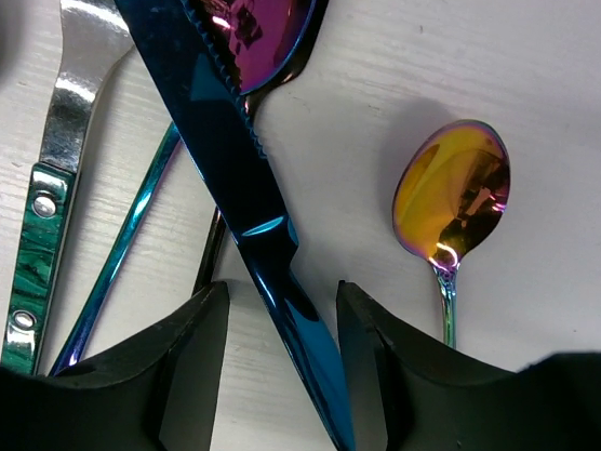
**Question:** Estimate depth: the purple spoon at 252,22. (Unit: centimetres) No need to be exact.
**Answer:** 11cm

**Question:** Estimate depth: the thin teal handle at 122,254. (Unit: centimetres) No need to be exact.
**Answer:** 14cm

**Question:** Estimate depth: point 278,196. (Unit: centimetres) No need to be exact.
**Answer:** 13cm

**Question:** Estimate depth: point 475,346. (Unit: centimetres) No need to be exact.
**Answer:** 16cm

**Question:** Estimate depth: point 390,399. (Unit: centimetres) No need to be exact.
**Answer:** 7cm

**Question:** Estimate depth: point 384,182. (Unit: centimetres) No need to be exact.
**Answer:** 13cm

